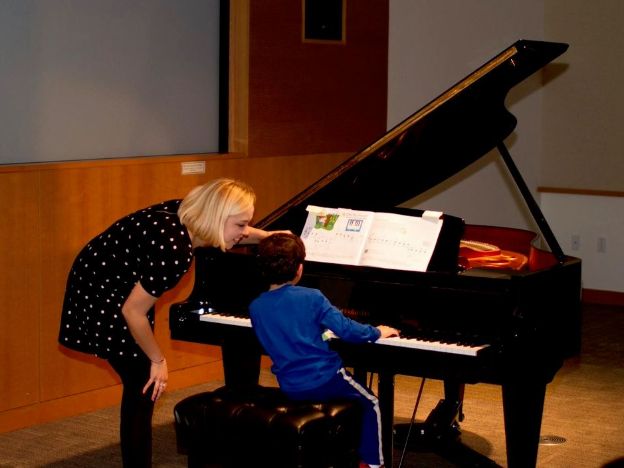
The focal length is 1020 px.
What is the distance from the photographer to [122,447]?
3.39 metres

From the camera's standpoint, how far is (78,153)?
4773mm

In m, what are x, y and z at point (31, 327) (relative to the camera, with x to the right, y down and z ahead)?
(-1.25, 0.42, 4.58)

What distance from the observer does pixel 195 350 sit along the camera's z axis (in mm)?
5370

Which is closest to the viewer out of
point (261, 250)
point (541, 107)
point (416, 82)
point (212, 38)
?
point (261, 250)

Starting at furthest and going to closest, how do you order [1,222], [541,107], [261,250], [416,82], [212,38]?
[541,107]
[416,82]
[212,38]
[1,222]
[261,250]

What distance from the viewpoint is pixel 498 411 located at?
15.9 ft

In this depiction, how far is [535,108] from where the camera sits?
783 centimetres

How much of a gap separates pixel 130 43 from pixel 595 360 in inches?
124

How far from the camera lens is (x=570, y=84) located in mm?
7692

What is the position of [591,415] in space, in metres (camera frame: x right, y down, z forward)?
(1.32, 0.86, 4.82)

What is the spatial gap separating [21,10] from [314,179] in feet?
6.55

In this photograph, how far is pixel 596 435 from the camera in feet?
14.8

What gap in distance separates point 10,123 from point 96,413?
4.63 feet

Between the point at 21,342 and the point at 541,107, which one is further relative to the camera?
the point at 541,107

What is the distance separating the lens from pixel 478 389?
17.1 ft

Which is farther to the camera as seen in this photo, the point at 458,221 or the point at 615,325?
the point at 615,325

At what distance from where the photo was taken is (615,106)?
24.6ft

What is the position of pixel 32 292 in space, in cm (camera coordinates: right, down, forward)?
(-125, 26, 457)

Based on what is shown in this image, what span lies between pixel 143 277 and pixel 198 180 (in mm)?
2179

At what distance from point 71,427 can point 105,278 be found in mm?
1616

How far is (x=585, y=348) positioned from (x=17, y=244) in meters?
3.48

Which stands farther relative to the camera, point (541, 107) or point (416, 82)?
point (541, 107)
